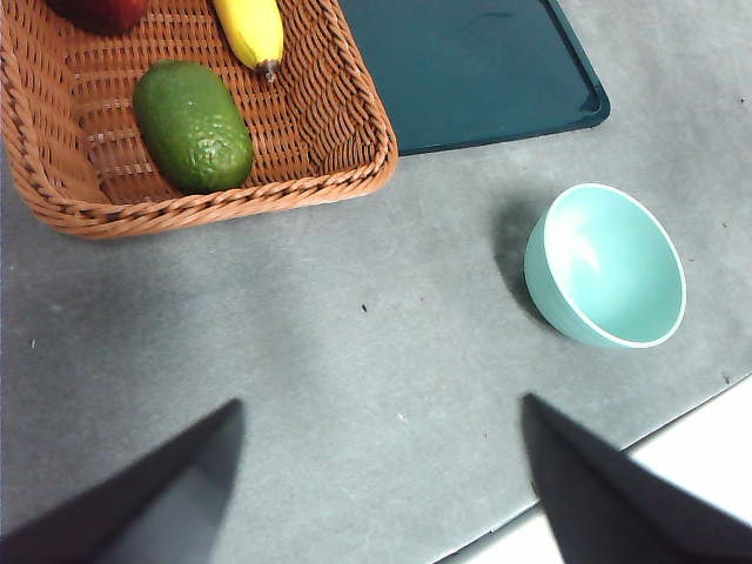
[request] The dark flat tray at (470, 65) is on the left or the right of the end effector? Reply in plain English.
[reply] With respect to the fingers, the dark flat tray at (470, 65) is located on the right.
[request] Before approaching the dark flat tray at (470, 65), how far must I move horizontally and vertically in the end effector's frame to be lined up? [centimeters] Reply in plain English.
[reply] To center the dark flat tray at (470, 65) on the tool axis, the gripper moves 7.2 centimeters right and 8.5 centimeters up.
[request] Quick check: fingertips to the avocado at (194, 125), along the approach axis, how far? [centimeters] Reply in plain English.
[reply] The approach-axis offset between the TCP and the avocado at (194, 125) is 18.1 centimeters.
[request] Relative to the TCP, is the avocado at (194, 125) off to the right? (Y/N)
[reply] N.
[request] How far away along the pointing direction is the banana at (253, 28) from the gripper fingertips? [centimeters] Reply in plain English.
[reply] The forward offset of the banana at (253, 28) from the gripper's fingertips along the gripper's axis is 25.9 centimeters.
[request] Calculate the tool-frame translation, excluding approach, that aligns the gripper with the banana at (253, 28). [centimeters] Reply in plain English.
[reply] Aligning the claw with the banana at (253, 28) in the end effector's frame takes 8.2 centimeters left and 10.2 centimeters up.
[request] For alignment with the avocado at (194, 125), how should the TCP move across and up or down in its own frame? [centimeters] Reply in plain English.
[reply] The sideways and vertical offset from the gripper's axis to the avocado at (194, 125) is 9.9 centimeters left and 5.1 centimeters up.
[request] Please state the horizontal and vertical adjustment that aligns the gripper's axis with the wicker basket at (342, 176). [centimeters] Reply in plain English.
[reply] To line the gripper up with the wicker basket at (342, 176) in its own frame, it should move 2.5 centimeters left and 2.2 centimeters up.
